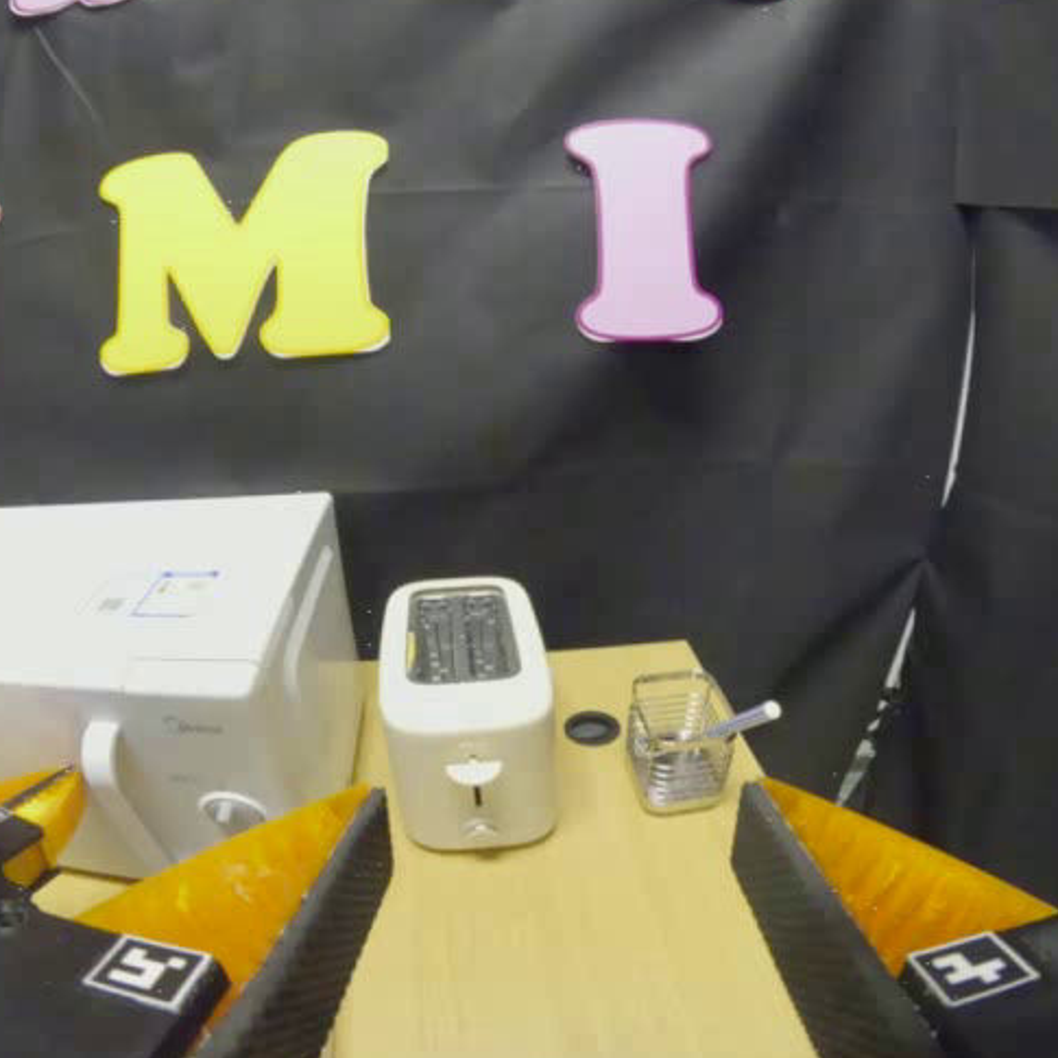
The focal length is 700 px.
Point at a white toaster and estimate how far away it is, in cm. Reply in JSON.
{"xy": [465, 688], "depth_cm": 50.3}
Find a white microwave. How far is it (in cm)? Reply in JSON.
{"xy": [125, 633], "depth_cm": 39.9}
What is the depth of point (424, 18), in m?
0.62
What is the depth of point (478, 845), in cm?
50.8
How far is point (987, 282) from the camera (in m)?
0.72
